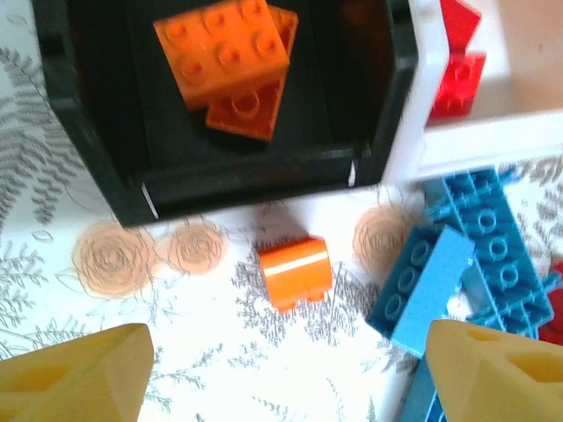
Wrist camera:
Query: Horizontally in the image, is the orange lego at [223, 48] on the left or the right of the blue brick at [420, 283]?
Result: left
Query: Quick check: is the blue brick at [420, 283] too wide for fingers that open to 0.07 m? Write 1 for yes and 0 for no.
Result: 0
Query: Where is the orange brick at [249, 114] relative to the blue brick at [420, 283] in the image, left or right?
Result: left
Query: Which way, up or down in the image, would the blue brick at [420, 283] have to slide to end up at the orange brick at [249, 114]?
Result: up
